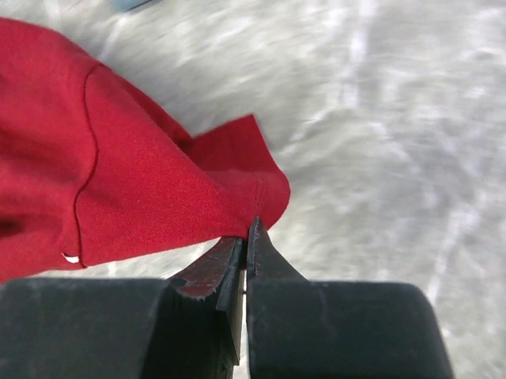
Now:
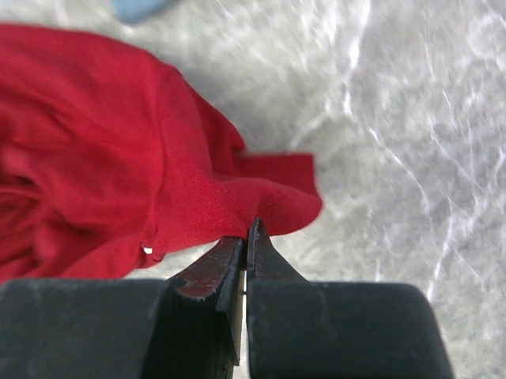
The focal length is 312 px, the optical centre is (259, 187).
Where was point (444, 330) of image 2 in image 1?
[449, 325]
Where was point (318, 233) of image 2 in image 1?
[321, 228]
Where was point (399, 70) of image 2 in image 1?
[403, 63]
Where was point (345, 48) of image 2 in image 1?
[348, 40]
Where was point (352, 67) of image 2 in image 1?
[355, 59]
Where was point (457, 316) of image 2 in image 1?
[462, 311]
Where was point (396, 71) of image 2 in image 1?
[400, 64]
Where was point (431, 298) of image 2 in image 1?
[435, 294]
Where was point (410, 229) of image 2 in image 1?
[414, 223]
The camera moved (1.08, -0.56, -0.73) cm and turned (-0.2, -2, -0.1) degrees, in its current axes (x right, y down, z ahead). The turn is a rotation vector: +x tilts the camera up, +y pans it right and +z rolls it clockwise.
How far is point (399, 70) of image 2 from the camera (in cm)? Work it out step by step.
Match in image 1: (403, 63)
Lens distortion: small
Corrected for the turn = (403, 63) rotated by (0.2, 2, 0.1) degrees = (417, 60)
Shift in x = 417 - 399 = 18 px
Pixels from centre = 417 - 259 = 158 px
Depth = (focal length · move right - pixels from centre · move ahead) / shift = (312 · 1.08 - 158 · (-0.73)) / 18 = (336.96 - (-115.34)) / 18 = 452.3 / 18 = 25.1 cm
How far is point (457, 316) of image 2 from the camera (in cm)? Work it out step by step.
Match in image 1: (462, 311)
Lens distortion: small
Corrected for the turn = (462, 311) rotated by (0.2, 2, 0.1) degrees = (477, 313)
Shift in x = 477 - 457 = 20 px
Pixels from centre = 477 - 259 = 218 px
Depth = (focal length · move right - pixels from centre · move ahead) / shift = (312 · 1.08 - 218 · (-0.73)) / 20 = (336.96 - (-159.14)) / 20 = 496.1 / 20 = 24.8 cm
